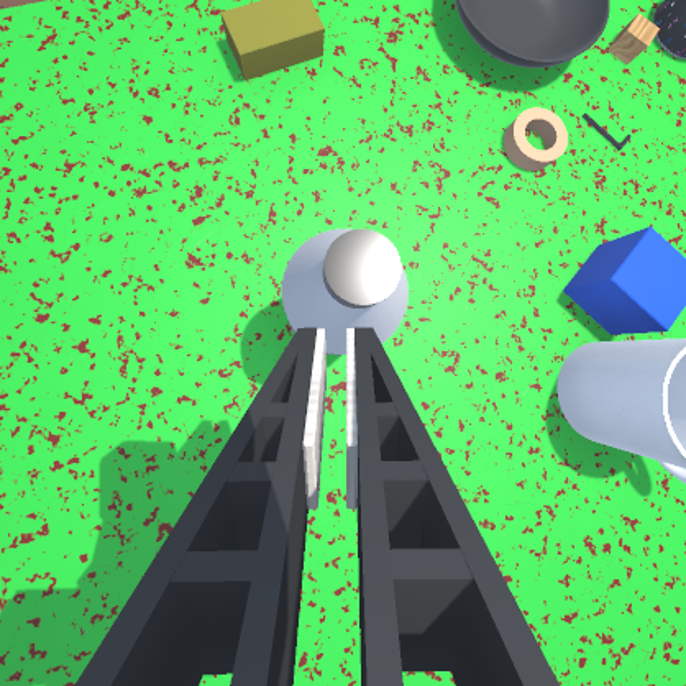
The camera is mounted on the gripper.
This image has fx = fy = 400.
How far do the fingertips need to slide left or right to match up with the bottle?
0.005 m to the right
To get the roll of tape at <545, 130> straight ahead of the gripper, up or down in its camera view?
up
How far left/right, up/down and in/out from the fingertips is the block at <274, 33>?
0.058 m to the left, 0.102 m up, 0.325 m forward
Tell me the horizontal and vertical moves to align the end effector with the hex key.
0.265 m to the right, 0.019 m up
What forward distance along the approach axis separates the fingertips from the bottle?
about 0.058 m
